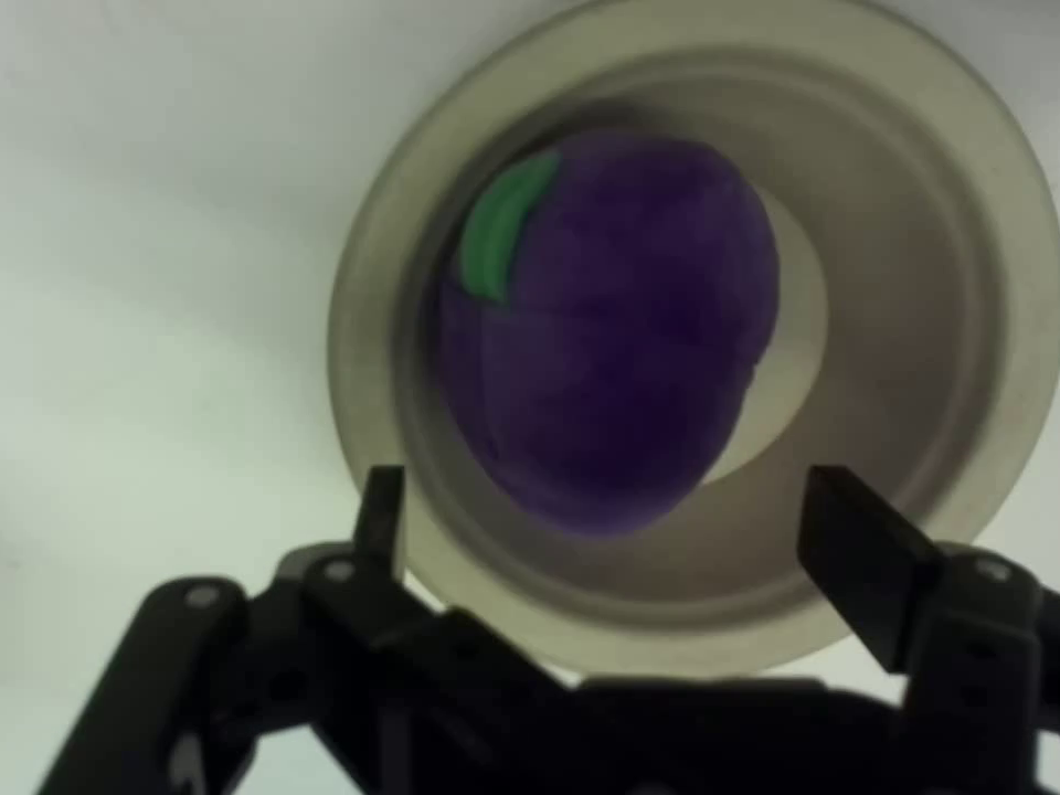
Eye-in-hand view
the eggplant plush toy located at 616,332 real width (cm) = 6.9
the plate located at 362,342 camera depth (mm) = 178
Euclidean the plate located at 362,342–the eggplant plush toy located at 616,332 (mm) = 65
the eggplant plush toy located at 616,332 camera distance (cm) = 13.3
